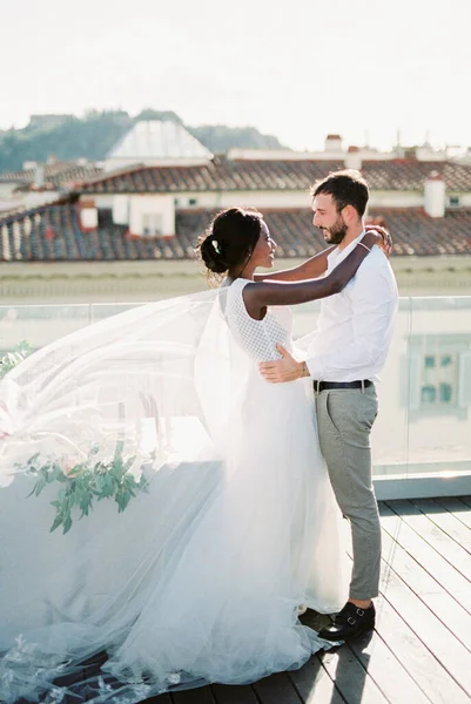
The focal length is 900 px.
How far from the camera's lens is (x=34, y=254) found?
19.3 m

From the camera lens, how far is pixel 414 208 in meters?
23.4

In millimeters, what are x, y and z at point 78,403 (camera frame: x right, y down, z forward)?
(-490, 159, 2793)

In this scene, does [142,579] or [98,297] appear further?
[98,297]

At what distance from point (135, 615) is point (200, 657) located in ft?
0.85

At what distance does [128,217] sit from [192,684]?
765 inches

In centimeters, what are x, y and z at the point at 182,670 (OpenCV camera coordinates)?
(-15, 91, 255)

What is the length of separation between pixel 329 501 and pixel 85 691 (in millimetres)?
935

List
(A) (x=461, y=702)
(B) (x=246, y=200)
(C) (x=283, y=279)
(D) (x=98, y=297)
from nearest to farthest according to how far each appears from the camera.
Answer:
(A) (x=461, y=702) → (C) (x=283, y=279) → (D) (x=98, y=297) → (B) (x=246, y=200)

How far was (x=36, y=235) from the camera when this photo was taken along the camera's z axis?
20469 mm

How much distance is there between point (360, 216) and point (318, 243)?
17829mm

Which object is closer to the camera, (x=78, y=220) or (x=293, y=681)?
(x=293, y=681)

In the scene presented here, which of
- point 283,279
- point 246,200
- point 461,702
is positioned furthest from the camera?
point 246,200

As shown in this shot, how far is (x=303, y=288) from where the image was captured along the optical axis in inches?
102

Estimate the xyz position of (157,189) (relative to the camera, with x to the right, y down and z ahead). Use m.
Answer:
(-1.91, -4.00, 22.05)

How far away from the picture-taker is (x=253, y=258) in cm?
268

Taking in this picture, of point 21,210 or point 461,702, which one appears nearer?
point 461,702

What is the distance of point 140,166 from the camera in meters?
23.5

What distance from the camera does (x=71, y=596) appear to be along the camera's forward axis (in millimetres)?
2768

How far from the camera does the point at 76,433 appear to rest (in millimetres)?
2777

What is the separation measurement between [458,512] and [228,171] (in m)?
20.3

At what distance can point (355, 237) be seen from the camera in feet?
8.98

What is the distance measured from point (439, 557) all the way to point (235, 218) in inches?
63.2
